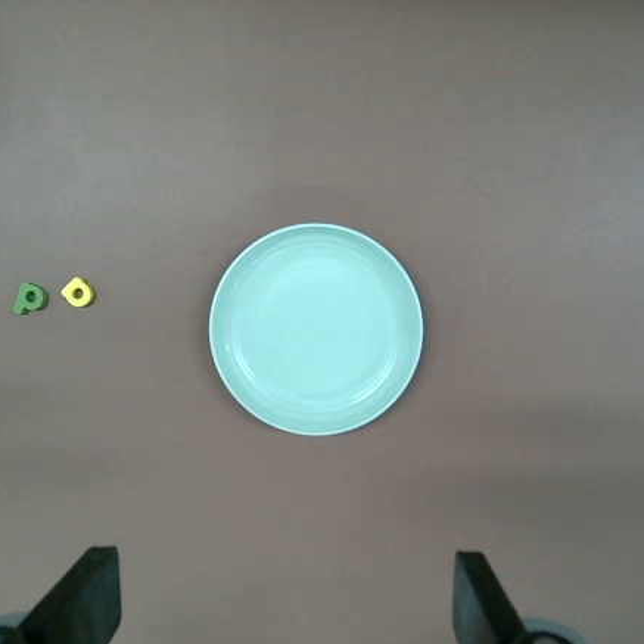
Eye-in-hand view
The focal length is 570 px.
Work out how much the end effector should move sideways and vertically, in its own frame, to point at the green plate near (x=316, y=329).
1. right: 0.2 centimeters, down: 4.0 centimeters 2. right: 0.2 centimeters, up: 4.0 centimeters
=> 2
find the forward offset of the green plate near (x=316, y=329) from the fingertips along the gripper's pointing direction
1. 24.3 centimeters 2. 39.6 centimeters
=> 2
